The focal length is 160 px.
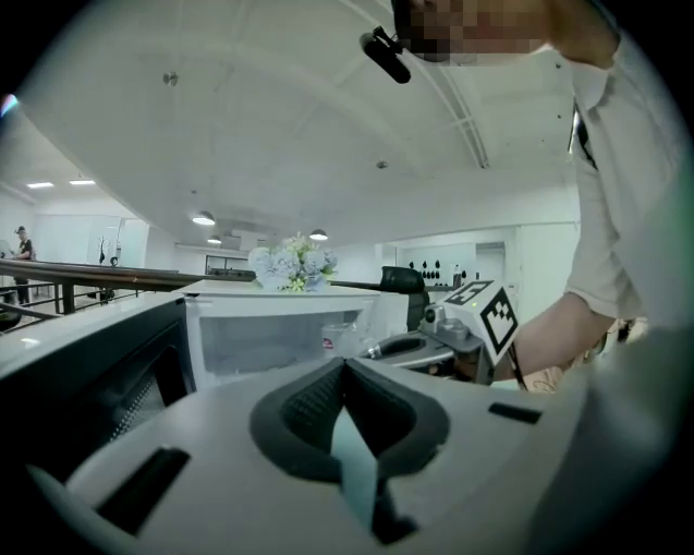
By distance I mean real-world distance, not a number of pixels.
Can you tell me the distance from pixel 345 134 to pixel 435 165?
2.11 m

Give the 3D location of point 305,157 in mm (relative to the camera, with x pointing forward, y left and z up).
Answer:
(3025, 895, 2598)

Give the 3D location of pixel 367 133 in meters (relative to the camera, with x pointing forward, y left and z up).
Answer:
(2.411, -0.380, 2.633)

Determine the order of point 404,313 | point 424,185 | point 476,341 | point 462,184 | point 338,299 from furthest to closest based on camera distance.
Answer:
point 424,185 > point 462,184 > point 404,313 > point 338,299 > point 476,341

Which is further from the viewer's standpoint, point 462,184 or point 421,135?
point 462,184

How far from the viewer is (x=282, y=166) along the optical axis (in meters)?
3.21

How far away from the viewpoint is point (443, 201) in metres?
3.27

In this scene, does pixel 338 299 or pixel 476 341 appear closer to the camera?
pixel 476 341

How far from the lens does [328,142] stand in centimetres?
263.9

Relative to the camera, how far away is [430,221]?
3.55 m

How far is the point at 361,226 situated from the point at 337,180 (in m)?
1.66

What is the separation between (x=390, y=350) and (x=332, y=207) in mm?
5575

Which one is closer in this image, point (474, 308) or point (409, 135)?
point (474, 308)

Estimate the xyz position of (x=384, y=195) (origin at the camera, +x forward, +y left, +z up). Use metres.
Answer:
(4.362, -1.065, 2.352)

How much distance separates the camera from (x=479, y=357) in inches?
4.62

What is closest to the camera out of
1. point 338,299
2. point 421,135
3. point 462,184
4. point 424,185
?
point 338,299

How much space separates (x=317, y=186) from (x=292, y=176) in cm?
74.9

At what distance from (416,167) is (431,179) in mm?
518

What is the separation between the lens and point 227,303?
0.583ft

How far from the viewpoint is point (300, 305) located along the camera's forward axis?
0.794ft

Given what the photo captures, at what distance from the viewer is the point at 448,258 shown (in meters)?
5.11

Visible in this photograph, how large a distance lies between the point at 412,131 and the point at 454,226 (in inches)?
83.74

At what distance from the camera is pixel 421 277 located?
1.11 meters
